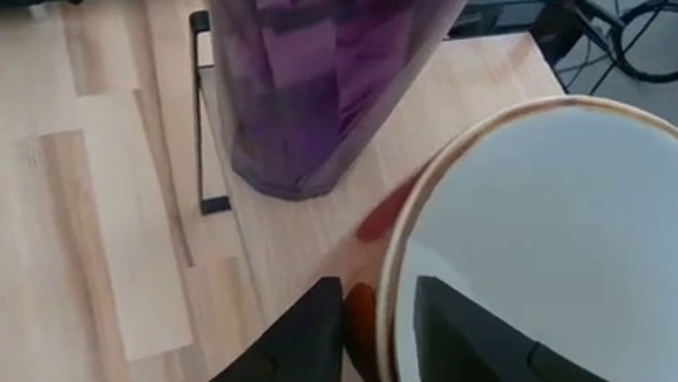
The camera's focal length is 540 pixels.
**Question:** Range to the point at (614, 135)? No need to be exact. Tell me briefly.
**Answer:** The depth is 128 millimetres.

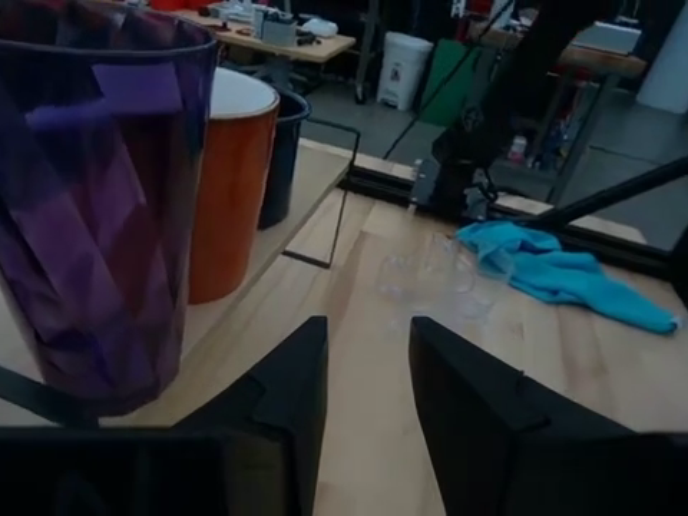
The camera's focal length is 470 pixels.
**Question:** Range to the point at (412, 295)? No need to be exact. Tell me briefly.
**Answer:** The depth is 595 millimetres.

